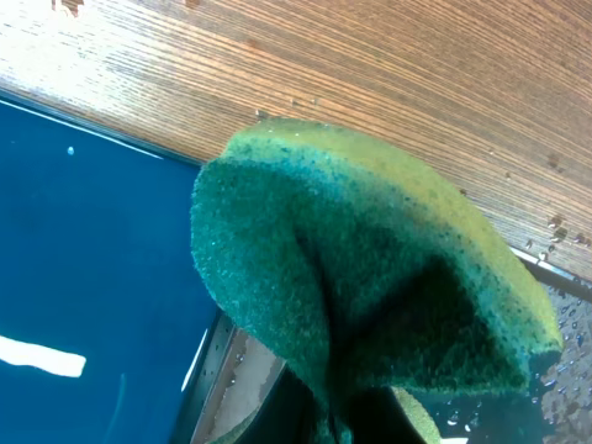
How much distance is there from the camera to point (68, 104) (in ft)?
0.716

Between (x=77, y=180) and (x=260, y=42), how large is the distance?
0.407 ft

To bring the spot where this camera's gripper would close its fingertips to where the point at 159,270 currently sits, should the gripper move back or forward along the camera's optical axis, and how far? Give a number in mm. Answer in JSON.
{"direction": "forward", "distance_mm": 146}

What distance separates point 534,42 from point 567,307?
200 mm

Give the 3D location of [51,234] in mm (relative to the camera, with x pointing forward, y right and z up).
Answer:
(228, -131, -7)

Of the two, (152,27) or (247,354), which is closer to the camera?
(152,27)

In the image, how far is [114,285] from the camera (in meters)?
0.239

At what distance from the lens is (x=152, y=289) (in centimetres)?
24.2

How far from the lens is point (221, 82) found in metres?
0.227

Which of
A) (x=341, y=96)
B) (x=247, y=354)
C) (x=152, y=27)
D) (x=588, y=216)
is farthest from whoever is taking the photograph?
(x=588, y=216)

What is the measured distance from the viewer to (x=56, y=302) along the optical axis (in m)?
0.236

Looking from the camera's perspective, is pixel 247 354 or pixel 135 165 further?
pixel 247 354

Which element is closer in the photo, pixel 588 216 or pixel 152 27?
pixel 152 27

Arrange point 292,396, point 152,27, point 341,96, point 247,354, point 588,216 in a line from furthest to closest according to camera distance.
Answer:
1. point 588,216
2. point 247,354
3. point 341,96
4. point 152,27
5. point 292,396

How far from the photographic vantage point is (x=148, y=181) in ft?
0.752

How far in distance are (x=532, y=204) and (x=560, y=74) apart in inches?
3.56

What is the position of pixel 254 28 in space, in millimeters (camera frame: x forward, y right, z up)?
(224, -22, 107)

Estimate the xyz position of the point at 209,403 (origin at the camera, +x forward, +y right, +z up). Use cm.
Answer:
(26.4, -5.6, -11.7)

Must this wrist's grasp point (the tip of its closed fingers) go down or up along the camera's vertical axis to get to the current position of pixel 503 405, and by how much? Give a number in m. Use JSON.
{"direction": "down", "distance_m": 0.114}

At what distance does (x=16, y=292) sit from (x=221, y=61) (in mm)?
169

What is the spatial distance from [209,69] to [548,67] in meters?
0.220

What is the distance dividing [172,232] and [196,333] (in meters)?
0.065

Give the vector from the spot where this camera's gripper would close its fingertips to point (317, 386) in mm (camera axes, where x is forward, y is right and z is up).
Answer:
(-22, -5, 4)

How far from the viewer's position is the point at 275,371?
267 mm

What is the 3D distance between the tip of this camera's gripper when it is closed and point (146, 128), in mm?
180

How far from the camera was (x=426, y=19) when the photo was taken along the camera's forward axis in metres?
0.235

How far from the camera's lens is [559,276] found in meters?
0.287
